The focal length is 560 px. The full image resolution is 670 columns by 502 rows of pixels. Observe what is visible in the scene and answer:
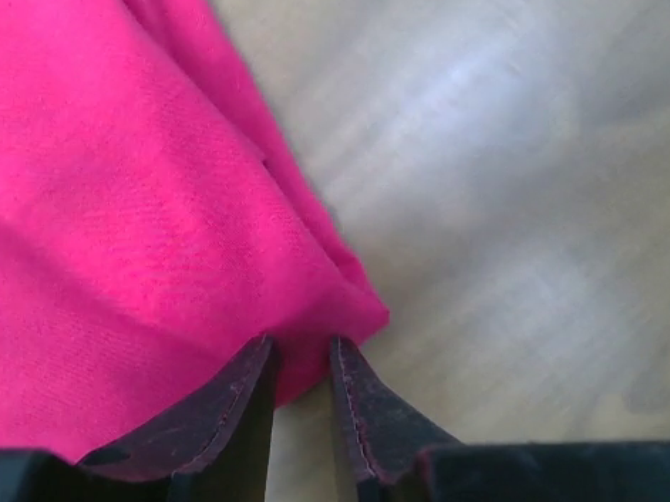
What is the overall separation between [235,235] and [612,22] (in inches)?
4.14

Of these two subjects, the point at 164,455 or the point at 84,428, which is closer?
the point at 164,455

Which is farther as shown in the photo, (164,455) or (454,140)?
(454,140)

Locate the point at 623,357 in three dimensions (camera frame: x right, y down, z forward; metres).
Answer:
(0.075, 0.028, 0.143)

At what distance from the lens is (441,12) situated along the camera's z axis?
14.2 centimetres

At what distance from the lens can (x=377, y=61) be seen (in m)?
0.143

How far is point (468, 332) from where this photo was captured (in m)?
0.146

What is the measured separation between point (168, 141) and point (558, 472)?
117 millimetres

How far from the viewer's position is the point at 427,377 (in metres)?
0.147

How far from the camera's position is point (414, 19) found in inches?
5.59

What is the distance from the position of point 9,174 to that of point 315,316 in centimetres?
8.2

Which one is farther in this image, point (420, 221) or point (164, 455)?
point (420, 221)

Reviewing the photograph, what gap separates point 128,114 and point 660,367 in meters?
0.147

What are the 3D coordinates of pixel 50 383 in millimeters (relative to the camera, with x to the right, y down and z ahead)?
(-72, 33, 136)

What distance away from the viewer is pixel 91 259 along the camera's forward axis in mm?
135

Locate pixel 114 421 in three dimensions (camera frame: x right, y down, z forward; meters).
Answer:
(-0.057, 0.044, 0.140)

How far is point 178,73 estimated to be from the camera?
0.130m

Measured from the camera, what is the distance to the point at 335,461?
0.150 m

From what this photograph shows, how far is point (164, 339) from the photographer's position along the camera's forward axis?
139mm

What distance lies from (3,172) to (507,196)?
0.124 m

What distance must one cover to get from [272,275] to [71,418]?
0.064 metres
